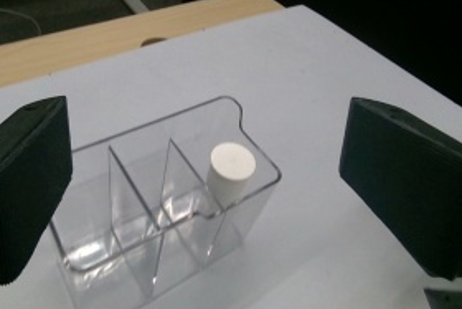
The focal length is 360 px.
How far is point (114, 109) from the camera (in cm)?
34.8
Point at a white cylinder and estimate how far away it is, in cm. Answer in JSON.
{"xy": [233, 161], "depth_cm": 20.9}
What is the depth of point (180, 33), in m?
0.489
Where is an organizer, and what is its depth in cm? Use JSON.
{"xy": [117, 225], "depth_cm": 24.9}
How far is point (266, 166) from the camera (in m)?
0.215
